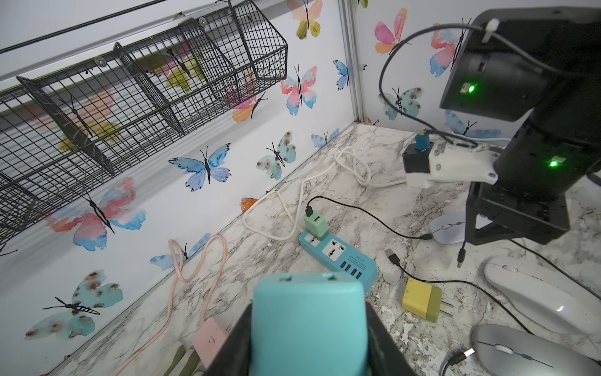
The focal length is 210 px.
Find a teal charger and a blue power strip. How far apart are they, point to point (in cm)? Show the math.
Teal charger: pixel (310, 320), depth ≈ 6.8 cm
Blue power strip: pixel (330, 251), depth ≈ 38.9 cm
Difference in the image plane ≈ 8.0 cm
Depth difference = 38.9 − 6.8 = 32.1 cm
Total distance = √(difference in the image plane² + depth difference²) = √(8.0² + 32.1²) = 33.1 cm
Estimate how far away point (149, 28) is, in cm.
35.9
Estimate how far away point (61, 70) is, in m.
0.305
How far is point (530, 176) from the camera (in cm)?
17.8
